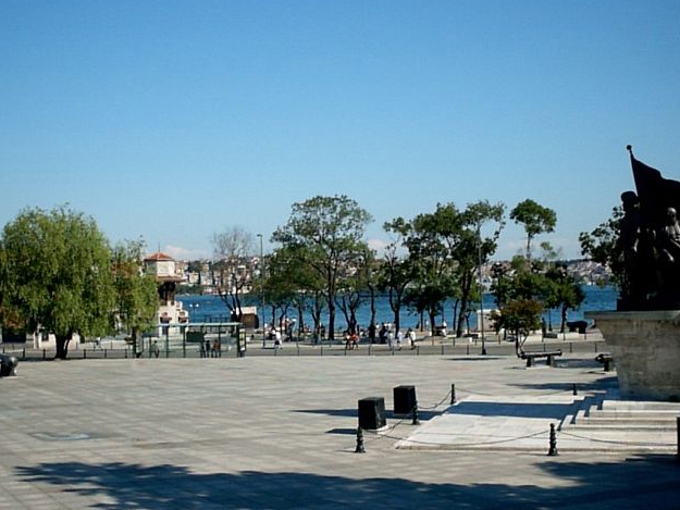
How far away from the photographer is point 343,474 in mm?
17061

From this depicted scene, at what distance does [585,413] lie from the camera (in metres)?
21.7

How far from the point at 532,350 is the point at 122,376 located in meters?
25.6

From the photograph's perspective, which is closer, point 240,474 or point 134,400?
point 240,474

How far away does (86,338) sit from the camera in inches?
2201

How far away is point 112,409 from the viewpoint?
28849 millimetres

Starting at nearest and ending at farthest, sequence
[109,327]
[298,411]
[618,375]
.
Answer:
[618,375] < [298,411] < [109,327]

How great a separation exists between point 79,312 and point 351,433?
108ft

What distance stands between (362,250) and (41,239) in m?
27.4

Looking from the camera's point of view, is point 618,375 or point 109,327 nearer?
point 618,375

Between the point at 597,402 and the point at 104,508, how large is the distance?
1326cm

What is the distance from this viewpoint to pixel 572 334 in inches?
2931

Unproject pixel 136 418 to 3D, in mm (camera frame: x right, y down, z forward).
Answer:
(-6097, 4892, 26530)

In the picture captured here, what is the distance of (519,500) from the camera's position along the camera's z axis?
47.6 ft

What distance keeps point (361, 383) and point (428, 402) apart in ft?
24.5

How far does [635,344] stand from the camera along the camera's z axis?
69.5 feet

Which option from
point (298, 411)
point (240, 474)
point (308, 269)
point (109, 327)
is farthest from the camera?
point (308, 269)

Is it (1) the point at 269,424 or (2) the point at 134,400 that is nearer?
(1) the point at 269,424

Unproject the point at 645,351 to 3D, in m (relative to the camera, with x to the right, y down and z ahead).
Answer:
(7.25, 2.30, 21.09)

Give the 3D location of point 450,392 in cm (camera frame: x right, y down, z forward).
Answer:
(367, 453, 2933)

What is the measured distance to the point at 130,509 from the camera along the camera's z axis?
14405 millimetres

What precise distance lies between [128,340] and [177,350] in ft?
15.9

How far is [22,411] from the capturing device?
28688 mm
